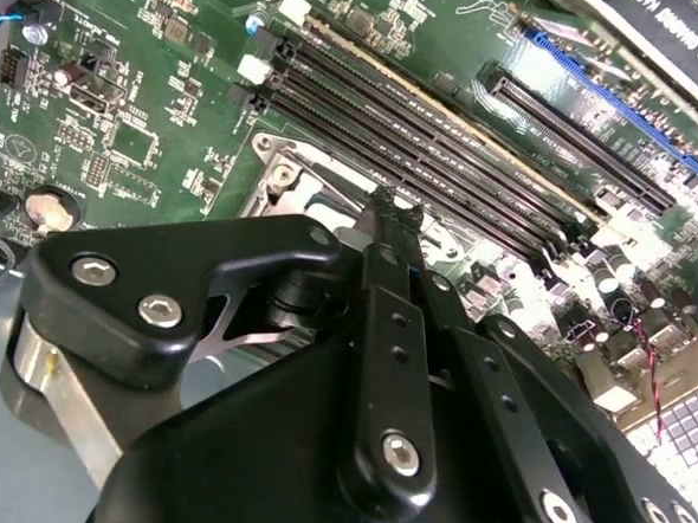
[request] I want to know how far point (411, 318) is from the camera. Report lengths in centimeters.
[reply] 9.5 cm
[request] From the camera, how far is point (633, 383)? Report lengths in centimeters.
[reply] 22.5 cm
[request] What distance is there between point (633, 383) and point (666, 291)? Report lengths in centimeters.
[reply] 4.7 cm
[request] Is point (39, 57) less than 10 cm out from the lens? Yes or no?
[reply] no
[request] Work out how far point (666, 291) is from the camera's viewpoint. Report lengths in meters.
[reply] 0.218 m
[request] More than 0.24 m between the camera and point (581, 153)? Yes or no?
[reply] no
